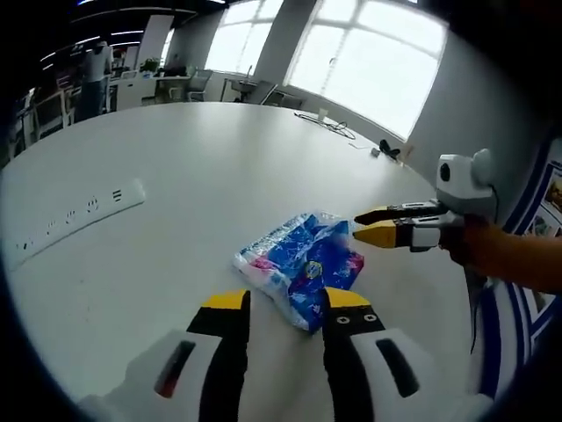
1. Along the viewing direction, how far away is the white table @ (x=202, y=177)? Report lengths in m. Tell me briefly.
0.26 m, roughly.
2. Tell me if the spot at (x=400, y=141) is beyond 4 m from the camera.
no
3. dist the spot at (x=276, y=266) to the white table @ (x=202, y=177)? Report lengths in m. Tell me briefly.
0.18 m or so.
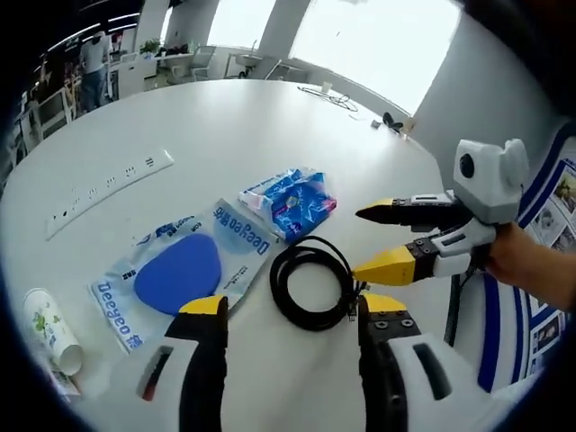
4. Along the viewing direction, how far away is the blue tissue pack @ (x=292, y=203)? Report lengths in m. Tell me briefly.
0.27 m, roughly.
5. Tell me if the spot at (x=294, y=155) is beyond 0.2 m from the camera.
yes
6. dist the blue tissue pack @ (x=292, y=203) to the spot at (x=231, y=128)? Report lengths in m. Tell me briefly.
0.28 m or so.
